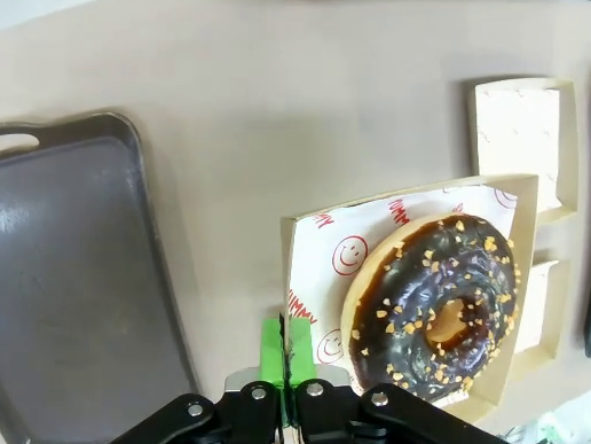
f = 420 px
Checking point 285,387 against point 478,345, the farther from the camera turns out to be point 478,345.
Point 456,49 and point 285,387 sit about 14 inches from each other.
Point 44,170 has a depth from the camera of 13 inches.
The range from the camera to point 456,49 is 14 inches.
